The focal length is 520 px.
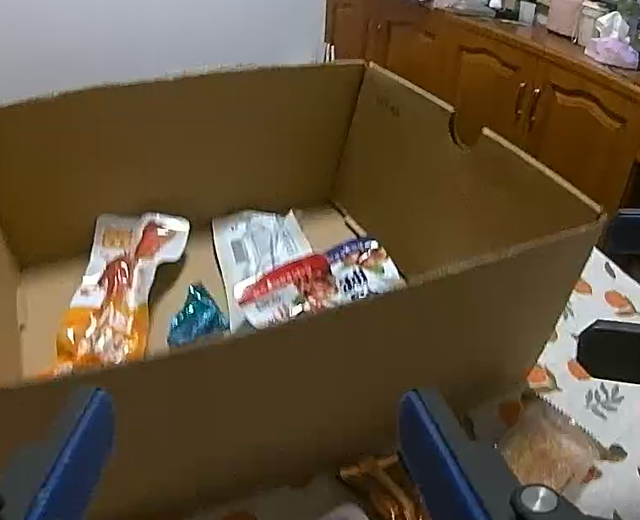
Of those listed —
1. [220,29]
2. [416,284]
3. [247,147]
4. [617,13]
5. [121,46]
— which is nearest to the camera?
[416,284]

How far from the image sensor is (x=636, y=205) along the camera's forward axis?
4.207ft

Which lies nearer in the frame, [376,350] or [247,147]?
[376,350]

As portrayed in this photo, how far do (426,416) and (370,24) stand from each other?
210.6cm

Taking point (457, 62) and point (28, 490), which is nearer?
point (28, 490)

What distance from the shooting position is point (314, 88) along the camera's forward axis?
1.224 feet

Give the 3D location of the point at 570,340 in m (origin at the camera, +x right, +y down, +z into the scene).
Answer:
(0.177, 0.056, 0.332)

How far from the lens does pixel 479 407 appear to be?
282 mm

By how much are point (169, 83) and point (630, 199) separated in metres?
1.353

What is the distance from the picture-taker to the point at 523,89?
56.29 inches

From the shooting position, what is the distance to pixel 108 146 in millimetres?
323

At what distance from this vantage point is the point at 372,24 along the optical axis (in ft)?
6.380

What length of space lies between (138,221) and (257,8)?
1966 millimetres

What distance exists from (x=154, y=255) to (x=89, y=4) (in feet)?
5.860

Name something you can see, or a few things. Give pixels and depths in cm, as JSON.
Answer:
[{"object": "open cardboard box", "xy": [263, 416], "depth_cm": 18.1}]

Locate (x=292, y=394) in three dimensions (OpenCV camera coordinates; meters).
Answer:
(-0.009, 0.048, 0.180)

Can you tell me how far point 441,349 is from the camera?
213 mm

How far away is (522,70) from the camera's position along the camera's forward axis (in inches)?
55.63
